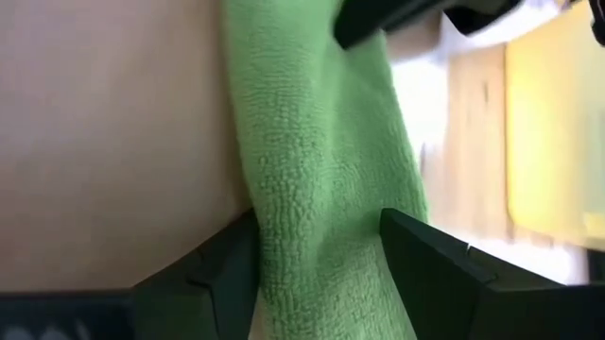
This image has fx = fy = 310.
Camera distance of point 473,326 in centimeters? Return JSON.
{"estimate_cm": 6.2}
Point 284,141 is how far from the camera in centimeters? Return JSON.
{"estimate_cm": 9.4}
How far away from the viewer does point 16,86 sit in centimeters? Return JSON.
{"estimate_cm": 6.1}
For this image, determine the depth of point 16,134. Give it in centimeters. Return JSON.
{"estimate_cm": 6.1}
